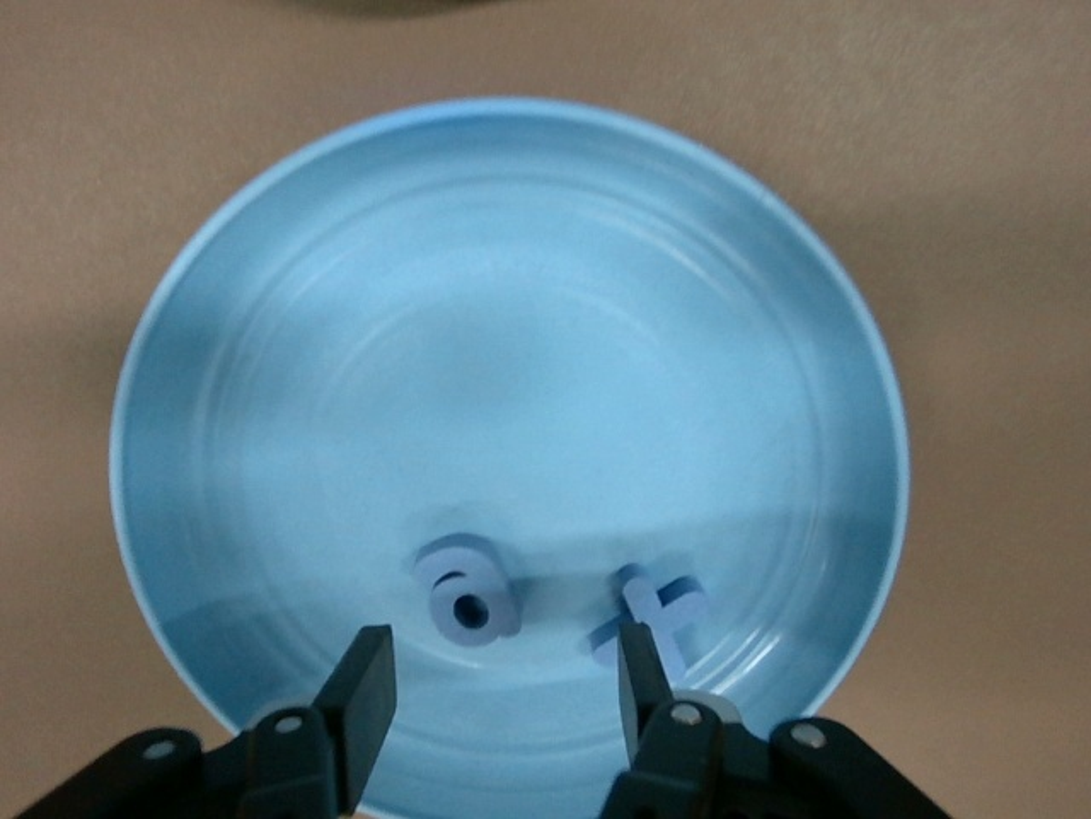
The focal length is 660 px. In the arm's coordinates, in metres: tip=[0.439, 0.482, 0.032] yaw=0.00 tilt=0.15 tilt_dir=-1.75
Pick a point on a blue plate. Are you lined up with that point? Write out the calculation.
Blue plate: at (524, 325)
Going straight down, the gripper lands at: (511, 608)
Gap right in the picture ≈ 0.005 m
Gap up in the picture ≈ 0.077 m
Picture right, in the arm's axes = (cos(yaw), sin(yaw)) = (cos(0.00), sin(0.00)) = (1.000, 0.000)
Picture up, in the arm's axes = (-sin(yaw), cos(yaw)) = (0.000, 1.000)
Move = gap right × picture right + gap up × picture up = 0.005 × (1.000, 0.000) + 0.077 × (0.000, 1.000) = (0.005, 0.077) m
Target = tip + move = (0.439, 0.482) + (0.005, 0.077) = (0.444, 0.559) m
Distance to move = √(0.005² + 0.077²) = 0.077 m
Lined up (within 0.02 m)? 0.077 ≥ 0.02, so no
